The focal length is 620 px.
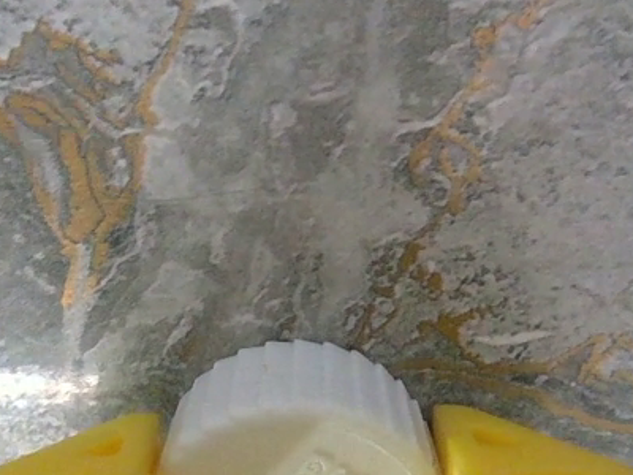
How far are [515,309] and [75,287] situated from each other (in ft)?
0.211

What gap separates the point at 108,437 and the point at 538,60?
0.245ft

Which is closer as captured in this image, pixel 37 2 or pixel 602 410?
pixel 37 2

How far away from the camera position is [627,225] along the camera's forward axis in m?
0.087

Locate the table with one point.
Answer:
[255,67]

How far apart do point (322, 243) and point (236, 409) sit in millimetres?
25

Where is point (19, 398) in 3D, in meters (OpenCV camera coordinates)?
(-0.047, 0.025, 0.096)

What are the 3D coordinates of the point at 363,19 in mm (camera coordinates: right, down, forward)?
(6, -28, 77)

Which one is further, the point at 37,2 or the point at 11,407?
the point at 11,407

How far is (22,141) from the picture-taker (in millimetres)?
82

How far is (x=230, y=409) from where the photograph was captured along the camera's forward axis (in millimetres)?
80

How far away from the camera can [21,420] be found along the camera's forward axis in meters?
0.098

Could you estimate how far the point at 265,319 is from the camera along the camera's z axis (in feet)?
0.300

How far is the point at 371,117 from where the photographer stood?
0.081 meters

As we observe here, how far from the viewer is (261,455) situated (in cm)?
8.0

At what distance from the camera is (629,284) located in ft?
0.294

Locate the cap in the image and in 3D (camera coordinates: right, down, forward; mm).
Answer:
(303, 455), at (-2, 28, 80)

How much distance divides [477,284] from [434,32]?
0.036 meters
